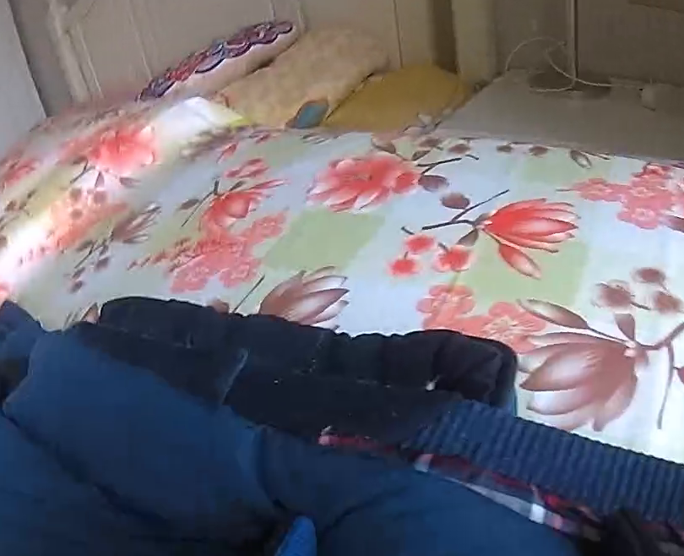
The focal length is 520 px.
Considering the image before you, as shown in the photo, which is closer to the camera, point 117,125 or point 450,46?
point 117,125

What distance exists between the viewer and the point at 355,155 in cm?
37.8

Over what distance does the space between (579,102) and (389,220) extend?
64.8 cm

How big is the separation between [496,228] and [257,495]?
0.193 meters

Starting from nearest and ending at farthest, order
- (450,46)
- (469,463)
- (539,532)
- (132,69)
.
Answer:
(539,532), (469,463), (450,46), (132,69)

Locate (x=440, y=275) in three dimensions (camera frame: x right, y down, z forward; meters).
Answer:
(0.046, -0.002, 0.245)

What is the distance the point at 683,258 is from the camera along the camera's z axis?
8.50 inches

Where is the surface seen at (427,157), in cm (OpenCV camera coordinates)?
(5.5, -8.3, 34.9)

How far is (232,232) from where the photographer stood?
1.088 feet

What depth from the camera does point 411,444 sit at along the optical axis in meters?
0.128

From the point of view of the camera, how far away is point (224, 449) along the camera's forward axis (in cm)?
13.2

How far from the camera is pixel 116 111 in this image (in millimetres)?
545

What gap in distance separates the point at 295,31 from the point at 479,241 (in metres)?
0.956

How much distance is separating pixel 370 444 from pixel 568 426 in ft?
0.253

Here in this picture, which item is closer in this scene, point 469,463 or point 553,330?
point 469,463

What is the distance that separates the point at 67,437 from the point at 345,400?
3.80 inches

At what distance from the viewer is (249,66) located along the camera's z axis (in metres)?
0.955

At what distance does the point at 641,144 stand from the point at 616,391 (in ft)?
1.977

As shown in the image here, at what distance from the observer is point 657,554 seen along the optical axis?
7.4 cm

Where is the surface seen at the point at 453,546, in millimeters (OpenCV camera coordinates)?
(22, 55, 96)

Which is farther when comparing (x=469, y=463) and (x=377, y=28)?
(x=377, y=28)

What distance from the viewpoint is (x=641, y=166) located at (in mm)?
292

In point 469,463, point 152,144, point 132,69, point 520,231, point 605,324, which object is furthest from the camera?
point 132,69
